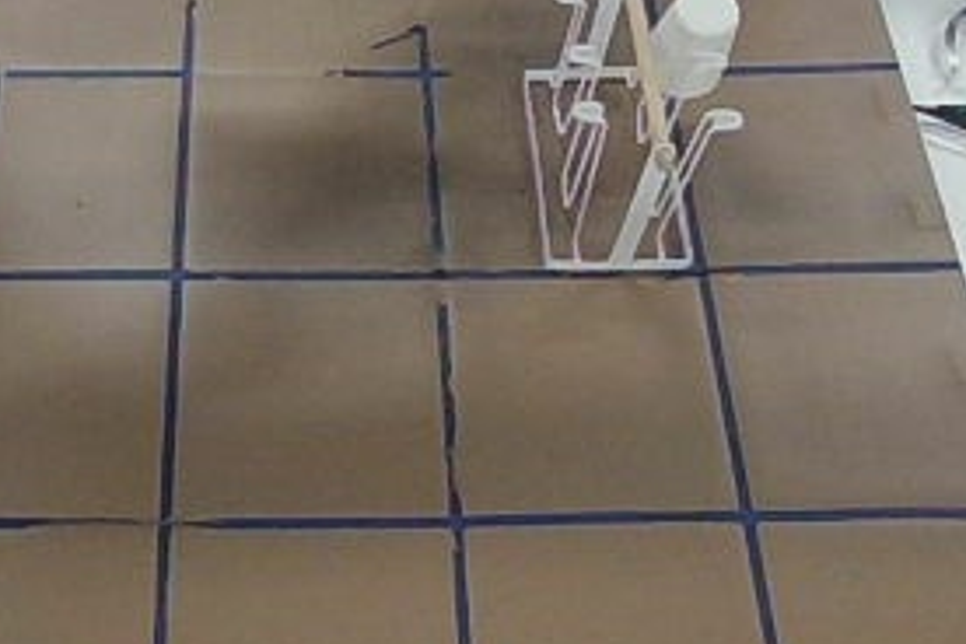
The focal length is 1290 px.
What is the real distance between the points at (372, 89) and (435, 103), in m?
0.065
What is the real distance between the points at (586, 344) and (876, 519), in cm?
27.5
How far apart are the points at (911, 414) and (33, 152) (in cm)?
83.3
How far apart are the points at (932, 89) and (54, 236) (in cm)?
93.2
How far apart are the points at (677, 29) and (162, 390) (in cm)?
55.1
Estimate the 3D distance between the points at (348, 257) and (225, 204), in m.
0.129
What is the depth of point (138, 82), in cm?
129.7
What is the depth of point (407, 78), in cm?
129.7
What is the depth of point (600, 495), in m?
1.071
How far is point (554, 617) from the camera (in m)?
1.021
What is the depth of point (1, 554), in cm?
105.1
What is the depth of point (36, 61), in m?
1.307
